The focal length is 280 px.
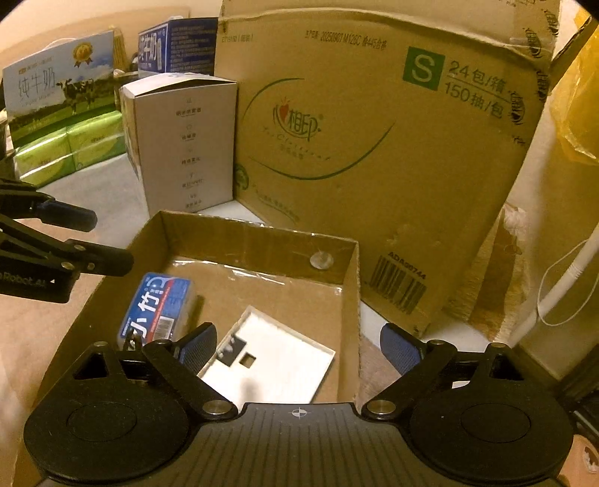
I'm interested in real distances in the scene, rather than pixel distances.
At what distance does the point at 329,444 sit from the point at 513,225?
645 mm

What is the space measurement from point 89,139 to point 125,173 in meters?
0.138

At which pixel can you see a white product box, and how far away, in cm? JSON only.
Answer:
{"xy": [187, 142], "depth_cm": 30.4}

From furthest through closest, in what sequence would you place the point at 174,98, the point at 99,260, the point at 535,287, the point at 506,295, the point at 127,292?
the point at 535,287 → the point at 506,295 → the point at 174,98 → the point at 127,292 → the point at 99,260

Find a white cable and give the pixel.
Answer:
[568,277]

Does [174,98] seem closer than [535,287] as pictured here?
Yes

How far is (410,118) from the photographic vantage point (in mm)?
174

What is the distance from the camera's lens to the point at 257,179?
35.1cm

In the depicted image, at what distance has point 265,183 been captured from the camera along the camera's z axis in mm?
342

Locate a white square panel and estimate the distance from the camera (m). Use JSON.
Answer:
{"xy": [269, 367], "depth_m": 0.227}

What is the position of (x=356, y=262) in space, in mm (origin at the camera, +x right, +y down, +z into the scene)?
(53, 3, 249)

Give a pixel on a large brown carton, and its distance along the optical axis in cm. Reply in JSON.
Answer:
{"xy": [374, 150], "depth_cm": 20.9}

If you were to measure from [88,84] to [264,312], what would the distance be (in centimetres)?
60.3

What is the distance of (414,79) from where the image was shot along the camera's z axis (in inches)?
6.10

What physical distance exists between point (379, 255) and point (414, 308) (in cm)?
6.2

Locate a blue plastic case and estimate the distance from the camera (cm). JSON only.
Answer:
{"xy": [157, 307], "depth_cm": 22.0}

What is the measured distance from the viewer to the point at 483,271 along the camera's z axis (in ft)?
1.186

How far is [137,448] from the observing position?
38 millimetres

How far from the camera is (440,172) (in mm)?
176

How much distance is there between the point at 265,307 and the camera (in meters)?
0.275

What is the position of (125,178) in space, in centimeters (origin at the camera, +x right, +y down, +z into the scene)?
(-31.5, -14.9, 42.8)

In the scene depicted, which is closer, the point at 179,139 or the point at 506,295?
the point at 179,139

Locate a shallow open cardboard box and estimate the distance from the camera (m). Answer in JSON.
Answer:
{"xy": [258, 228], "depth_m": 0.269}
